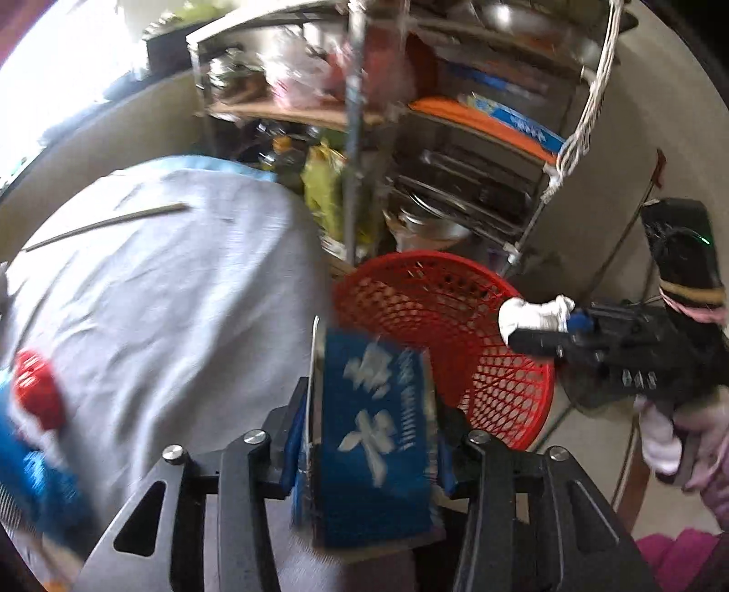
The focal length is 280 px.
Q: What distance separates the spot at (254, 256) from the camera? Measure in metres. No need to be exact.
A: 0.21 metres.
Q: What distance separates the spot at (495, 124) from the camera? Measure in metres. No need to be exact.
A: 0.39 metres.
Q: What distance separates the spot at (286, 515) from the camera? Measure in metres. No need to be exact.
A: 0.12 metres.
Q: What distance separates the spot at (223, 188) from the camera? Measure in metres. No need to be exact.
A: 0.25 metres.
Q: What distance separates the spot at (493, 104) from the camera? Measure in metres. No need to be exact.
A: 0.39 metres.
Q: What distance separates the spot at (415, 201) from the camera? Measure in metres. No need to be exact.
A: 0.53 metres.
